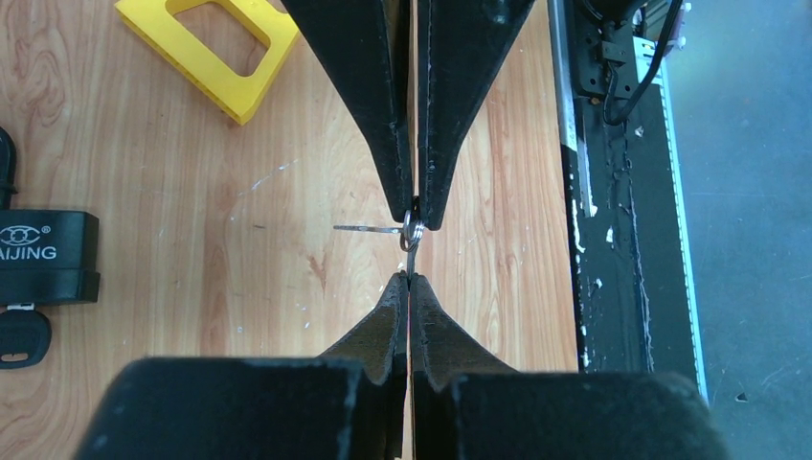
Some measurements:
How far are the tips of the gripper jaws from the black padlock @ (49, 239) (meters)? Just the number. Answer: 0.193
